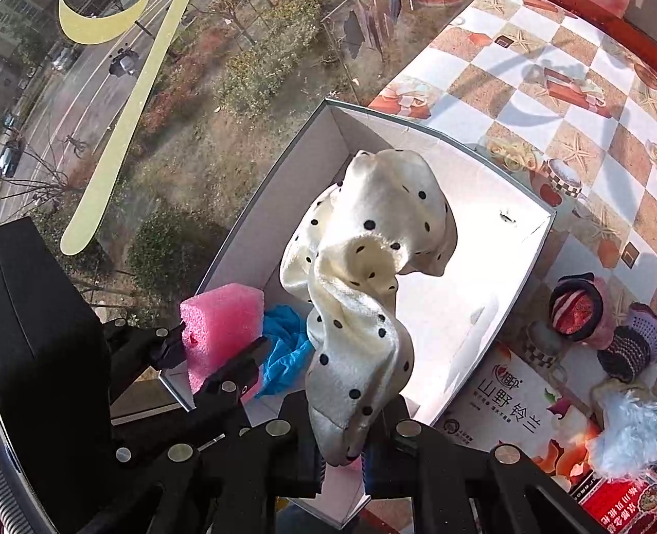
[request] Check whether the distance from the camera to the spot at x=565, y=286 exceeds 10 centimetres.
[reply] yes
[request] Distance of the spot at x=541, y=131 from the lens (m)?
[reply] 0.268 metres
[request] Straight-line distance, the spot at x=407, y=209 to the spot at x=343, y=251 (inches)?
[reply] 0.9 inches
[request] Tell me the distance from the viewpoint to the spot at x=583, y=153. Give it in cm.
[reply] 24.9 centimetres
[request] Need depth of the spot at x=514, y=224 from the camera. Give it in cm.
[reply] 23.5 centimetres
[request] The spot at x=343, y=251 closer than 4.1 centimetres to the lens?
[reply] no
